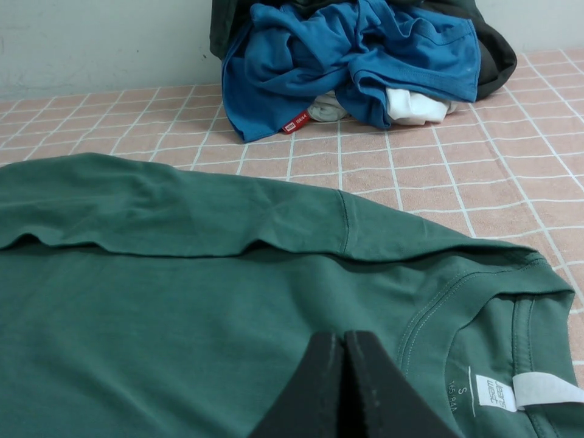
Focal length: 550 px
**Question:** What distance separates the surface at column 437, row 141 from the camera? I need it in cm. Number only.
**Answer:** 52.7

**Question:** Where along the depth axis is the surface at column 377, row 30, counting from the camera? I need it in cm. Number only.
**Answer:** 55.3

**Question:** How far back is the surface at column 306, row 273 relative to the surface at column 459, row 382, as seen by the camera? I need it in cm. Number only.
**Answer:** 8.8

**Question:** I'd like the distance from the camera to the surface at column 106, row 51. I need it in cm. Number only.
**Answer:** 76.2

**Question:** What's the camera's distance to the surface at column 34, row 92? I need it in cm. Number only.
**Answer:** 80.1

**Question:** Find the distance between the surface at column 299, row 292 and the camera. I need it in cm. Number only.
**Answer:** 36.2

**Question:** How long would a straight line from the surface at column 377, row 30 to the surface at column 459, row 382 be? I need it in cm. Number only.
**Answer:** 38.5

